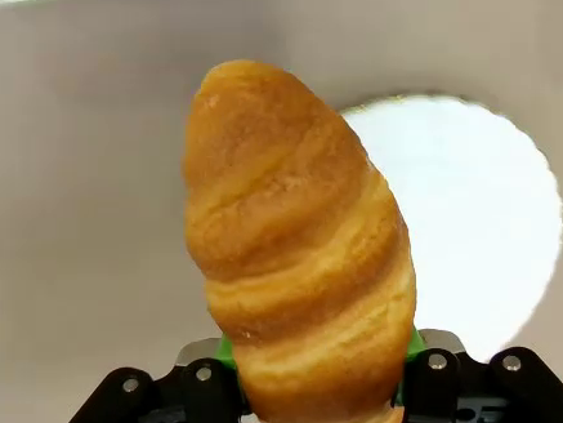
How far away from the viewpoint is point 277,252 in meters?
0.10

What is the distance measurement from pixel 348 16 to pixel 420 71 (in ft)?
0.17

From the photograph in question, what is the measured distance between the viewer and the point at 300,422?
11.0 cm

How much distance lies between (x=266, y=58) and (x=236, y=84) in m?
0.14

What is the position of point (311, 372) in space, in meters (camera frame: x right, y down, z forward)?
(0.007, 0.037, 0.103)

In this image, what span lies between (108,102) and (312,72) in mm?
109

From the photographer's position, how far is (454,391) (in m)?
0.09

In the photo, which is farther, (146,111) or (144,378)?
(146,111)

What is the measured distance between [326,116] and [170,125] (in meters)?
0.15

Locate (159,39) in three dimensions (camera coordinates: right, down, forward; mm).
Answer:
(-62, -87, 220)

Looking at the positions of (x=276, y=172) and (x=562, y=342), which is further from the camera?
(x=562, y=342)

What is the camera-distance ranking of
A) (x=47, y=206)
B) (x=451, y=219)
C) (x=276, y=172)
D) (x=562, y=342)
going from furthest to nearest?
(x=562, y=342)
(x=451, y=219)
(x=47, y=206)
(x=276, y=172)

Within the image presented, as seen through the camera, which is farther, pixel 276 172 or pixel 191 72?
pixel 191 72

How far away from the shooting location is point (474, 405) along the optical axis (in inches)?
3.82

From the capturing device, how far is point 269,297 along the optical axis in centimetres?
10.2

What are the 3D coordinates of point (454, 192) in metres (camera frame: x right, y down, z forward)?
(0.104, -0.010, 0.269)

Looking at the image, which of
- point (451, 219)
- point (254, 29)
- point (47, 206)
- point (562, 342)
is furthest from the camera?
point (562, 342)

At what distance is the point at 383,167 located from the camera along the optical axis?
0.836 ft

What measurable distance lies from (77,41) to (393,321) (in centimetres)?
20.4

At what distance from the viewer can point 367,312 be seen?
10.5cm

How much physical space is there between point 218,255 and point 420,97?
0.18 m

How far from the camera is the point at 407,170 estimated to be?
0.847 ft

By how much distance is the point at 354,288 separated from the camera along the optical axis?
0.10 metres
